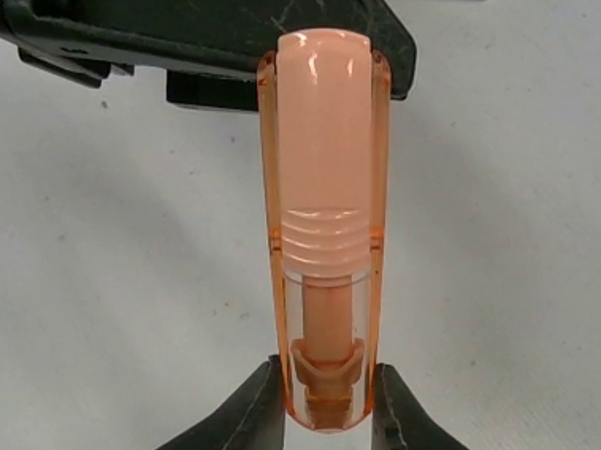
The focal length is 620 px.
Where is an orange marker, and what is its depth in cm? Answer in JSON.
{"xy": [325, 83], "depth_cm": 11.9}
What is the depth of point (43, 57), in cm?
14.1
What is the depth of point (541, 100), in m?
0.395
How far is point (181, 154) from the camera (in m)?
0.422
